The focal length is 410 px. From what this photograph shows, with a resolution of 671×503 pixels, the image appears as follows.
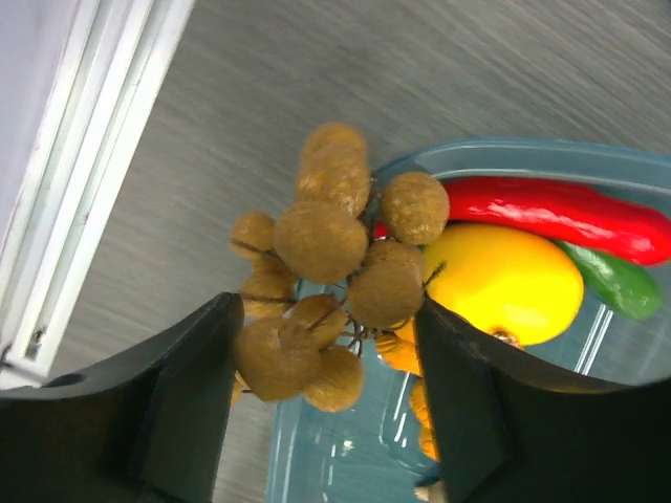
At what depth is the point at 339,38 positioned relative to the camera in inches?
8.44

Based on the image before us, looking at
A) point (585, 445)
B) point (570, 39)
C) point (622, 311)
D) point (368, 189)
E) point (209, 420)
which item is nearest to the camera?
point (585, 445)

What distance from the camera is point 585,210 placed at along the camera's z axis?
0.656ft

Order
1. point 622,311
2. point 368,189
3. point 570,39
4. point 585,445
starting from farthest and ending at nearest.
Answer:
point 622,311 → point 570,39 → point 368,189 → point 585,445

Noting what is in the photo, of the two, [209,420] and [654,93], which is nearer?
[209,420]

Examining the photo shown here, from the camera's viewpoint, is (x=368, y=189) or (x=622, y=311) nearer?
(x=368, y=189)

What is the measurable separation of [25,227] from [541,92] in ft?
1.09

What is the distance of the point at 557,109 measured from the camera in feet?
0.75

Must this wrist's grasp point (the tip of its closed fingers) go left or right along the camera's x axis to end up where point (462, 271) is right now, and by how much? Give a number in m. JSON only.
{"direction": "right", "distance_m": 0.066}

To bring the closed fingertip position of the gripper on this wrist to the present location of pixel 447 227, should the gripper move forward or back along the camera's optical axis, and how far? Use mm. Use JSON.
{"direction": "forward", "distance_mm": 70}

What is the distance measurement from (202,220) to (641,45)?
261 mm

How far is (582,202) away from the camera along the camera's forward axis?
0.20 meters

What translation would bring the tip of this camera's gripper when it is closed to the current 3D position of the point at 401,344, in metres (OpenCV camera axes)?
(0.041, 0.035, 0.092)

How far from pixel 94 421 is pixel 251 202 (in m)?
0.20

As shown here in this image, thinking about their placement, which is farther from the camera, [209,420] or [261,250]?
[261,250]

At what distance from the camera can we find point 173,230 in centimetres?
25.4

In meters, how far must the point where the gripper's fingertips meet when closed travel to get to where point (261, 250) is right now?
0.03

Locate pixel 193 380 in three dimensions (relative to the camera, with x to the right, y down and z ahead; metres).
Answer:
(-0.034, 0.030, 0.097)

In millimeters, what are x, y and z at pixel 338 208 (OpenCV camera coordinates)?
(0, -14, 124)

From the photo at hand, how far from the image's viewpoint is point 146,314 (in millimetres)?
276

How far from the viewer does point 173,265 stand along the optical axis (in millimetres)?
262

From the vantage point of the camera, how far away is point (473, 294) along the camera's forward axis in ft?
0.66

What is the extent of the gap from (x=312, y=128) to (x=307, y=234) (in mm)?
129

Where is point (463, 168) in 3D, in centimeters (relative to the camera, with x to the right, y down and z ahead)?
(5.2, -3.5, 16.6)

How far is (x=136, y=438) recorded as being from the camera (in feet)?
0.23

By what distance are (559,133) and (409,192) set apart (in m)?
0.14

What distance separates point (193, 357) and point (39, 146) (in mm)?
229
